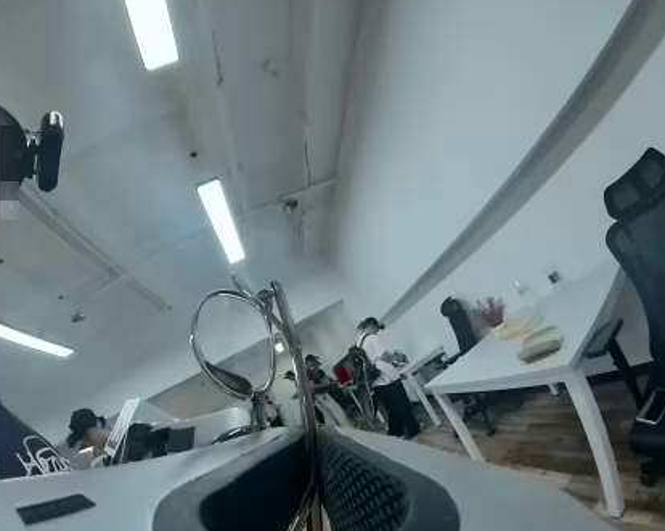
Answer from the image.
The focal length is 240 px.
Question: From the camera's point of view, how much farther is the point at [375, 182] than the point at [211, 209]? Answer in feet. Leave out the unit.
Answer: 1.3

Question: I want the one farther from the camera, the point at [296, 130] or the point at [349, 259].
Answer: point at [349, 259]

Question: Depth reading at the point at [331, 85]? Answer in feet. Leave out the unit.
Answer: 6.5

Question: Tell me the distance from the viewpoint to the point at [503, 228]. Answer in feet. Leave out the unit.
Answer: 5.1

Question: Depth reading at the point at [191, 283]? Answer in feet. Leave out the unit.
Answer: 11.0

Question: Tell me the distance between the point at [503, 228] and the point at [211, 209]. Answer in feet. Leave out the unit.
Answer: 7.5

